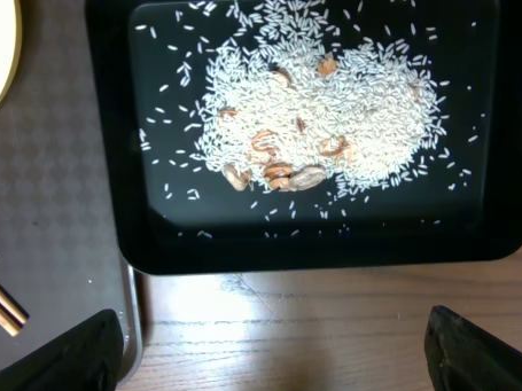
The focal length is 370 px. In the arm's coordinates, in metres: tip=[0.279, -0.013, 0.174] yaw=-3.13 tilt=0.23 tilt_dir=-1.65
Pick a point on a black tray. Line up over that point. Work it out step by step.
Black tray: at (423, 223)
Going straight down, the gripper lands at: (262, 203)
Offset right in the image ≈ 0.122 m
Offset up in the image ≈ -0.014 m
Image right, in the arm's axes = (cos(yaw), sin(yaw)) = (cos(-3.13), sin(-3.13)) = (-1.000, -0.012)
Image up, in the arm's axes = (-sin(yaw), cos(yaw)) = (0.012, -1.000)
Move = offset right * image right + offset up * image up = 0.122 * (-1.000, -0.012) + (-0.014) * (0.012, -1.000) = (-0.122, 0.013) m
Target = tip + move = (0.279, -0.013) + (-0.122, 0.013) = (0.157, 0.000) m
Length of the move = sqrt((-0.122)^2 + 0.013^2) = 0.123 m
Lined up before the move (within 0.02 m)? 0.123 >= 0.02, so no
